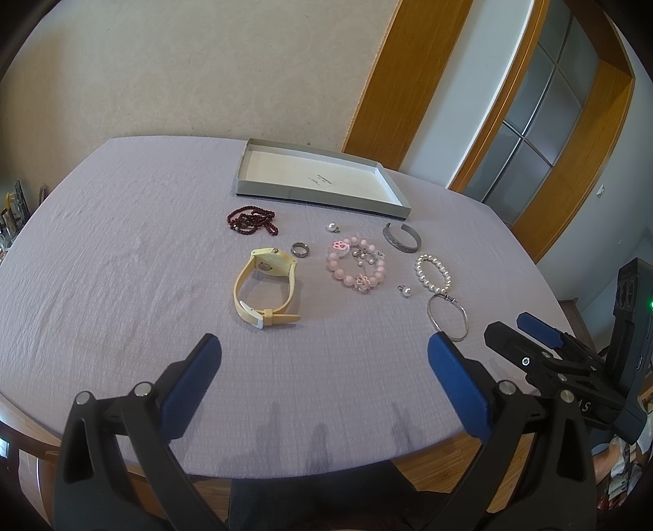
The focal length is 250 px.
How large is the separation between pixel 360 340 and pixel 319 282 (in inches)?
3.12

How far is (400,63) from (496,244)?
1.603ft

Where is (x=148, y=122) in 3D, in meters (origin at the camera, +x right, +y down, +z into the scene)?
(-0.425, -0.347, 0.416)

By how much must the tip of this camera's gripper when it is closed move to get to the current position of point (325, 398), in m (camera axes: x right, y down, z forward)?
(0.000, 0.077, 0.064)

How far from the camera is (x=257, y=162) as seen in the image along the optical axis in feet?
1.421

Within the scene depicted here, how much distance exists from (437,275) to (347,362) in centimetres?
21.5

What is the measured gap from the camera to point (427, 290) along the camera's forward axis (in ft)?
1.073

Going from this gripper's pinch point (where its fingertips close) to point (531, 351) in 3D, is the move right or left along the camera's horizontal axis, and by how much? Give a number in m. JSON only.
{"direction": "right", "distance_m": 0.124}

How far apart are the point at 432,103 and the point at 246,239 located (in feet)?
1.836

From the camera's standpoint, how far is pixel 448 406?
0.698 feet

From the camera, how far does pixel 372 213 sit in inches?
16.55

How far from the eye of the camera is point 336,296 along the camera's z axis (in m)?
0.275

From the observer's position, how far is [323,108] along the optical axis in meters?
0.492

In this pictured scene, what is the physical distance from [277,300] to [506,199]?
145.3 cm

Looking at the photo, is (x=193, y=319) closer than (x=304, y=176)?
Yes

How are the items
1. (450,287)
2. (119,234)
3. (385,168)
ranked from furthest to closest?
(385,168) → (450,287) → (119,234)

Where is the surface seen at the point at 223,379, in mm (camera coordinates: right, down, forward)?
(-83, 92, 180)

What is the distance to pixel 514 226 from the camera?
1259 mm

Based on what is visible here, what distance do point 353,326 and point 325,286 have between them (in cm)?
5.4

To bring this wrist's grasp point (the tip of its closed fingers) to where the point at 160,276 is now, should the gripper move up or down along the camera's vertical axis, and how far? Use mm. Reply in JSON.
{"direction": "up", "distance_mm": 25}

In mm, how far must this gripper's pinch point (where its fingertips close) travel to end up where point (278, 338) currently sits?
105

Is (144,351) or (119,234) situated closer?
(144,351)

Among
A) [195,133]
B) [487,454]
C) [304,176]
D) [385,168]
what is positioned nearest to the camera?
[487,454]

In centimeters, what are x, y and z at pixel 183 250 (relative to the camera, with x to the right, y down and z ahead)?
(-16.1, -1.9, 25.3)

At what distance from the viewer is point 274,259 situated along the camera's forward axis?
0.243 meters

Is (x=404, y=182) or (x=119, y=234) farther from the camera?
(x=404, y=182)

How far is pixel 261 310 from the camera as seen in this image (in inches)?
9.27
